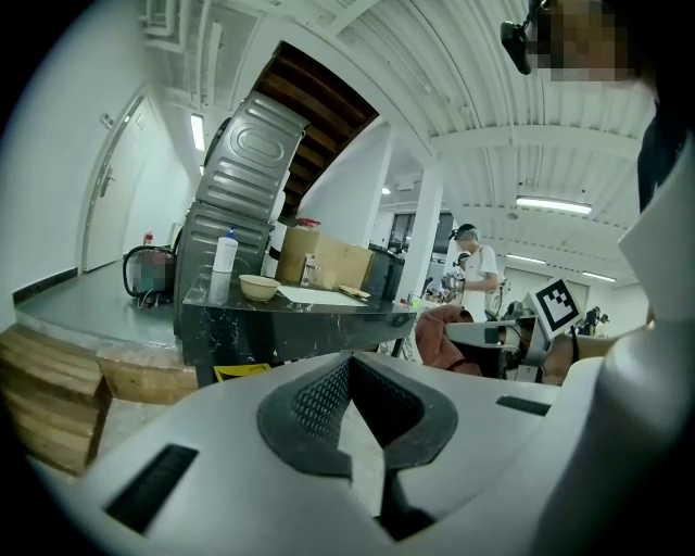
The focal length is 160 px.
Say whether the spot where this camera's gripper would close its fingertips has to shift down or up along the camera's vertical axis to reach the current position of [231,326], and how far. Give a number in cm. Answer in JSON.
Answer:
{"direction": "down", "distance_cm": 6.3}

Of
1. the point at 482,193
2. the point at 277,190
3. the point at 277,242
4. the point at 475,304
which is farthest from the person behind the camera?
the point at 482,193

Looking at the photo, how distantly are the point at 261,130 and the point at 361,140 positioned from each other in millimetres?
1530

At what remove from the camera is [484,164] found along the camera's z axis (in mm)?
1691

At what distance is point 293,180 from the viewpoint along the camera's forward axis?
2255 mm

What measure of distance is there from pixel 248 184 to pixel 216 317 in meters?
0.913

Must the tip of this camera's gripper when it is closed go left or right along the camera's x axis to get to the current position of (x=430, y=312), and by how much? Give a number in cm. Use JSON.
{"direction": "right", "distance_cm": 12.1}

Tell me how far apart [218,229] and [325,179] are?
195.4 centimetres

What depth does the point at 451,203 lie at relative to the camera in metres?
2.711

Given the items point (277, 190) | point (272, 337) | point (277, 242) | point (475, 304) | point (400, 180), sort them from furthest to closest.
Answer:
point (400, 180) > point (277, 242) > point (475, 304) > point (277, 190) > point (272, 337)

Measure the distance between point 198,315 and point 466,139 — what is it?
263.4 cm

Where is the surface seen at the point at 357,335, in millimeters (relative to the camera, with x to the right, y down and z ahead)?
(37, 228, 589)

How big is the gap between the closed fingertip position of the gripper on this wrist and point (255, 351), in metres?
0.366

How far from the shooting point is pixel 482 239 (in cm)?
410.1

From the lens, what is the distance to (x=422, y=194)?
2043 millimetres

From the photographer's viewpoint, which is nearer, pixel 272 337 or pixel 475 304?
pixel 272 337

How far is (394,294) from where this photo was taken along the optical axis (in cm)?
231.6

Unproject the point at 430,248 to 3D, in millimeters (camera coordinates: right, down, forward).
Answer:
(1083, -340, 2001)

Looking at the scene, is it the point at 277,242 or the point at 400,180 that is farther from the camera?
the point at 400,180

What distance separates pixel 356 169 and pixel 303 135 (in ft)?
2.875

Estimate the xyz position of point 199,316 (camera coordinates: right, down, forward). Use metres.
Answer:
(-0.304, 0.087, 0.262)

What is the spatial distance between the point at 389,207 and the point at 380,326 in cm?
562.1

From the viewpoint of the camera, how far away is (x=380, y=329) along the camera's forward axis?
68.5 cm

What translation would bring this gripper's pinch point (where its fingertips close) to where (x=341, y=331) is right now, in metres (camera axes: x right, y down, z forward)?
(-0.029, 0.140, 0.421)

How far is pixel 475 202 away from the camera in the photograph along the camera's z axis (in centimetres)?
273.1

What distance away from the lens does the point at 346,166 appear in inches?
76.30

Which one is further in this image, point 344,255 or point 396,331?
point 344,255
